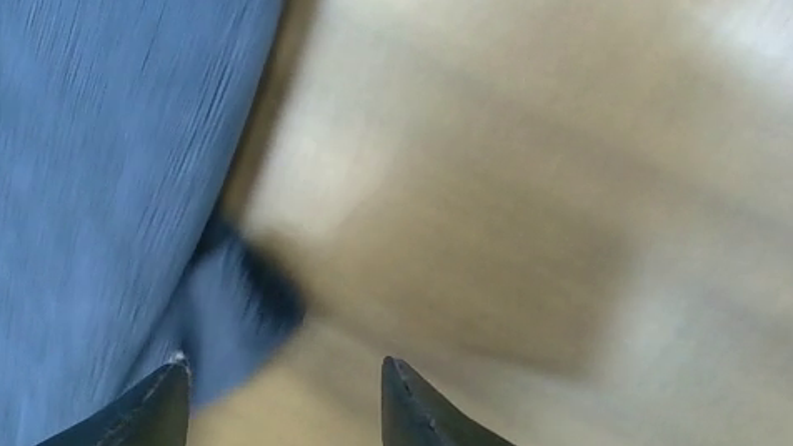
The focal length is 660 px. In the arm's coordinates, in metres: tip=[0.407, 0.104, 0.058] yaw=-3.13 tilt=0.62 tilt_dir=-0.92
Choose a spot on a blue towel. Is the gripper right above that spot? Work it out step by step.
Blue towel: pixel (15, 70)
Going straight down, the gripper lands at: (327, 328)
Offset right in the image ≈ -0.089 m
Offset up in the image ≈ 0.064 m
Image right, in the arm's axes = (cos(yaw), sin(yaw)) = (cos(-3.13), sin(-3.13)) = (-1.000, -0.012)
Image up, in the arm's axes = (-sin(yaw), cos(yaw)) = (0.012, -1.000)
Move = offset right × image right + offset up × image up = -0.089 × (-1.000, -0.012) + 0.064 × (0.012, -1.000) = (0.090, -0.063) m
Goal = tip + move = (0.407, 0.104) + (0.090, -0.063) = (0.497, 0.041) m
Distance to move = √(0.090² + (-0.063)²) = 0.110 m
Lined up (within 0.02 m)? 0.110 ≥ 0.02, so no
